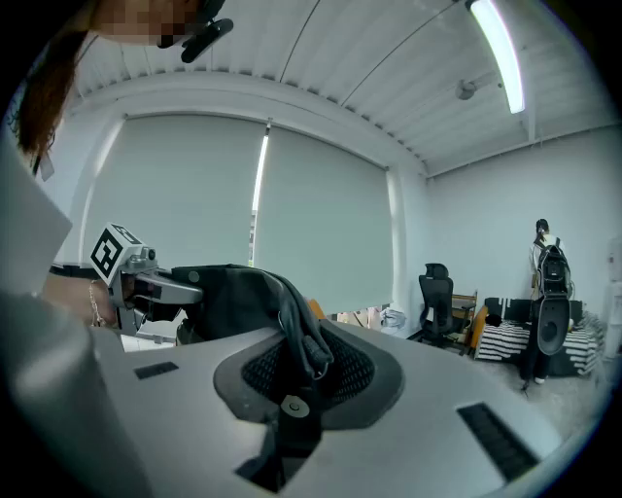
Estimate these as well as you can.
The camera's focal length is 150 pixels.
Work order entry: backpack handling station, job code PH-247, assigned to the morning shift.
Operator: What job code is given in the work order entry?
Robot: Job code PH-247
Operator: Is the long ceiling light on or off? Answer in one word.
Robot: On
Operator: At what distance from the camera does the point at 431,223 appear? Reply in plain English.
Robot: It's 216 cm away.
Operator: Find the distance between the point at 290,185 and the camera. Reply in plain English.
Robot: Its depth is about 131 cm.
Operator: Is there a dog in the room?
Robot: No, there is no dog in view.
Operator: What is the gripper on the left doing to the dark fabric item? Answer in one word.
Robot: Gripping
Operator: depth of the black office chair near 433,292
Reply in plain English.
Robot: Looks like 140 cm.
